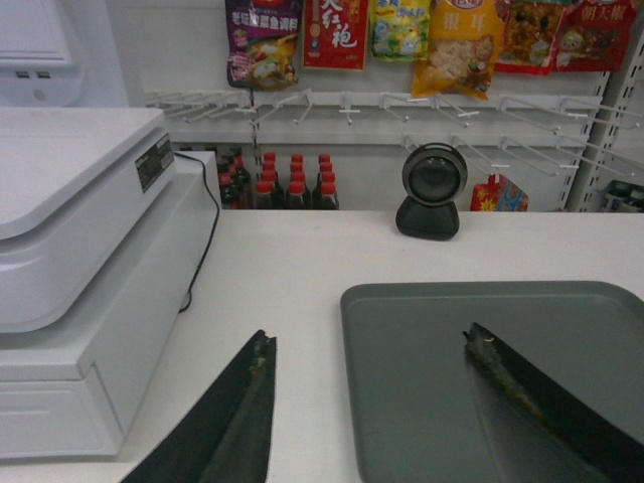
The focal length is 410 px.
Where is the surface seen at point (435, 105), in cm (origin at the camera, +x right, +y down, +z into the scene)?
(27.1, -37.3, 104.3)

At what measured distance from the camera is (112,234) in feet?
1.057

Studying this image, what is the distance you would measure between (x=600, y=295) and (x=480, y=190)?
0.689 m

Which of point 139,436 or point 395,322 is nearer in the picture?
point 139,436

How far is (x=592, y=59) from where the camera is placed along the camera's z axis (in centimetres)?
97.6

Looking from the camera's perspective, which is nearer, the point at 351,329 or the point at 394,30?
the point at 351,329

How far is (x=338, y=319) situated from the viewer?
0.460 m

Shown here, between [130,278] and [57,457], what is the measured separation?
0.147m

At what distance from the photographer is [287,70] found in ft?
3.123

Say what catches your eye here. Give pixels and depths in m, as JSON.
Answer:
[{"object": "tray", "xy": [404, 401], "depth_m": 0.359}]

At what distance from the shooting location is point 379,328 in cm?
44.0

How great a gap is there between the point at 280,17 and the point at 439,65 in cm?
38.8

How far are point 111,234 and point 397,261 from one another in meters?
0.367

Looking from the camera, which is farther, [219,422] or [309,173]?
[309,173]

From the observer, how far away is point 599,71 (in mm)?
993

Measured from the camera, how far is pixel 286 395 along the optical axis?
367mm

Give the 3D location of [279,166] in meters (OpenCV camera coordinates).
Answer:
(-0.138, -0.226, 1.107)

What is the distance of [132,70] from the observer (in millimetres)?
550
